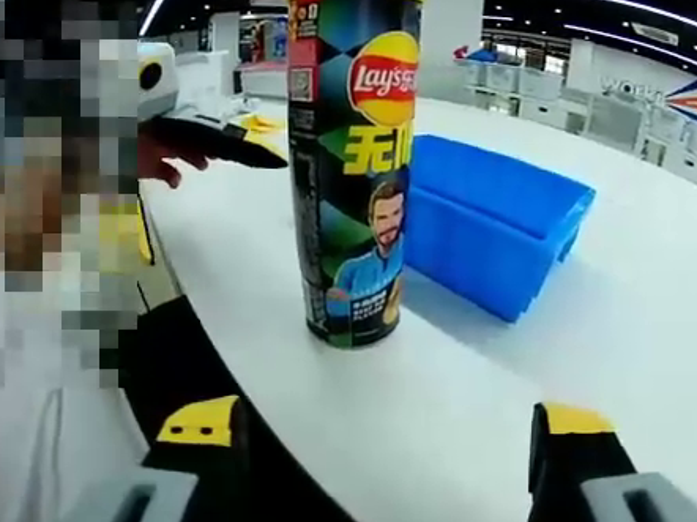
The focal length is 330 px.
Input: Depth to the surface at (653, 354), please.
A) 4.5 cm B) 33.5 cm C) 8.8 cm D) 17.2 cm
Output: D)
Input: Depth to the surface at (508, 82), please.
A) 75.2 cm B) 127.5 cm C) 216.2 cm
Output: C)
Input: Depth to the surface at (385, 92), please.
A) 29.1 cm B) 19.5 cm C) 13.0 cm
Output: C)
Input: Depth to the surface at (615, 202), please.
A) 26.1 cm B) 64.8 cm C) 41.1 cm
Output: C)
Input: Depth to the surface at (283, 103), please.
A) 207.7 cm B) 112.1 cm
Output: B)
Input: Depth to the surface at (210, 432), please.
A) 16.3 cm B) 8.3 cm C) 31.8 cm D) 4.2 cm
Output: B)
